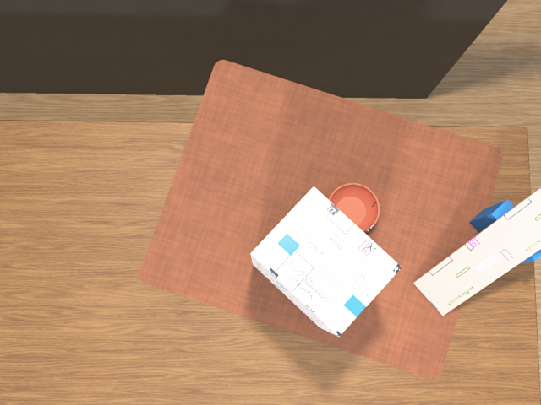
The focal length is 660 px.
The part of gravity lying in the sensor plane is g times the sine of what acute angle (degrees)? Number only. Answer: 8
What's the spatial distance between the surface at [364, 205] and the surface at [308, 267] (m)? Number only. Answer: 0.302
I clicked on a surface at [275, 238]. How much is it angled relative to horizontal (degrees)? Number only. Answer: 0
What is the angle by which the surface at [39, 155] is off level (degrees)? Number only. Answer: 0
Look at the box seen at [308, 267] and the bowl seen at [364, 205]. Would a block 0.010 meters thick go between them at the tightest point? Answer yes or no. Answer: Yes
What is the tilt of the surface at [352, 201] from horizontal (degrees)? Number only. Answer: 2
